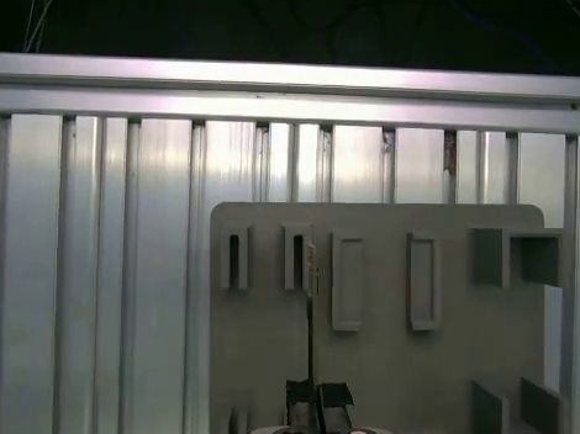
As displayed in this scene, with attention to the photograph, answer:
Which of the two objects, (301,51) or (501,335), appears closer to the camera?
(501,335)

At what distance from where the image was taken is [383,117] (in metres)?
0.31

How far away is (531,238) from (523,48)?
3.408ft

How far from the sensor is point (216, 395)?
29.4 centimetres

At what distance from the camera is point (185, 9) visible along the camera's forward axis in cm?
111.0

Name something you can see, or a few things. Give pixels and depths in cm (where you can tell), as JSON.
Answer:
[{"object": "grey tray", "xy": [447, 369], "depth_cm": 30.0}, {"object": "ram", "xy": [310, 306]}, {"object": "ribbed desk", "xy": [40, 281], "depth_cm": 29.6}]

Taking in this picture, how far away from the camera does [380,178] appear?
0.31m

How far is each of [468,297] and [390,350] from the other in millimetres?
58

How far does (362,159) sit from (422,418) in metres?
0.16

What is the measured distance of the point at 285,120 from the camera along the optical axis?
0.31m

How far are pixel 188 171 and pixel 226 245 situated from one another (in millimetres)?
60

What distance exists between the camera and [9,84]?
0.989ft

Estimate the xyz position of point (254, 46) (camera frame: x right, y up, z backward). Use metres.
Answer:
(-0.081, 0.391, -1.116)

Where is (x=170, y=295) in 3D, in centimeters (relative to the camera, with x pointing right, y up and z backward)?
(-7.3, -4.8, -30.1)

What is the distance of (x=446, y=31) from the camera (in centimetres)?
114.2

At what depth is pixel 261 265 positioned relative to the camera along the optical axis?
0.30 meters

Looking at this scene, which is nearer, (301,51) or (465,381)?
(465,381)

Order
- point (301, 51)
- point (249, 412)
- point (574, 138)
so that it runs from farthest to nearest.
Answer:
point (301, 51), point (574, 138), point (249, 412)
